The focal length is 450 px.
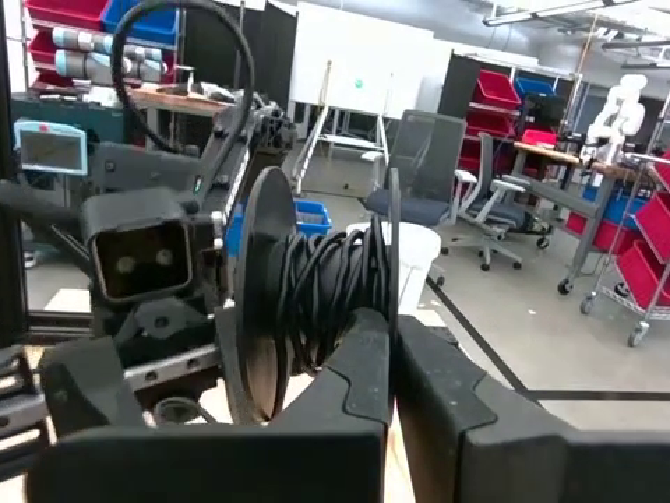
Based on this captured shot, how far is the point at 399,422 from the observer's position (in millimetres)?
92

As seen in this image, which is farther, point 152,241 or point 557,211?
point 557,211

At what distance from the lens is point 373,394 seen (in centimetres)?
6.6

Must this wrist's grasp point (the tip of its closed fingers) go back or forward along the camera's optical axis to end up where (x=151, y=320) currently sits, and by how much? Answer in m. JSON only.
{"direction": "forward", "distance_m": 0.120}

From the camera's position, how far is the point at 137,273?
0.23 m

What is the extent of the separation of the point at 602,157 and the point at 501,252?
3.368 ft

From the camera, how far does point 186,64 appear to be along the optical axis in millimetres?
3675

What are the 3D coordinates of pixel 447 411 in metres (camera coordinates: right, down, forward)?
(0.016, 0.023, 0.064)

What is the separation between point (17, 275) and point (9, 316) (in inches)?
2.67

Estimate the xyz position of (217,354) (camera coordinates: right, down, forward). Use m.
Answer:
(-0.061, 0.053, 0.236)

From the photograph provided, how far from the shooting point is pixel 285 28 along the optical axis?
379.2 centimetres

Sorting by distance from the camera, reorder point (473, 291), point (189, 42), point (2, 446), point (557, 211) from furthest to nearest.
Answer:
point (557, 211) > point (189, 42) > point (473, 291) > point (2, 446)

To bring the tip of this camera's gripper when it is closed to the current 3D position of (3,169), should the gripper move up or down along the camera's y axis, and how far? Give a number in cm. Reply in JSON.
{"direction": "up", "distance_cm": 12.4}

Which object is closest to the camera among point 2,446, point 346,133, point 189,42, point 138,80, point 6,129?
point 2,446

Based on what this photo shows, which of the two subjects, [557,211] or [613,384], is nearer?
[613,384]

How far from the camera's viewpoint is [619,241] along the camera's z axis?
2.98 m

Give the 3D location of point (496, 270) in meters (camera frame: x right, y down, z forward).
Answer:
(1.289, 0.151, 3.575)

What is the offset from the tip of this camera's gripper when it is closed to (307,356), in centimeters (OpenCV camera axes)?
(-2.1, 1.0, 1.6)

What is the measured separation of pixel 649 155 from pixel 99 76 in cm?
322.1

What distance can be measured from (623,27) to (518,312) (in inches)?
157.92

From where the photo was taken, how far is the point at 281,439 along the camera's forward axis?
0.04 metres

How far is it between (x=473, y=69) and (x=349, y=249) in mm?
4655

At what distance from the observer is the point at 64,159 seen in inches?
85.76

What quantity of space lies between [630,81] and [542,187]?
0.96 metres

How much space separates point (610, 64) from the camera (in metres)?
5.01

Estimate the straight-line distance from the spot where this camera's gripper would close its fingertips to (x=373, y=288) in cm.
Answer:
1.2
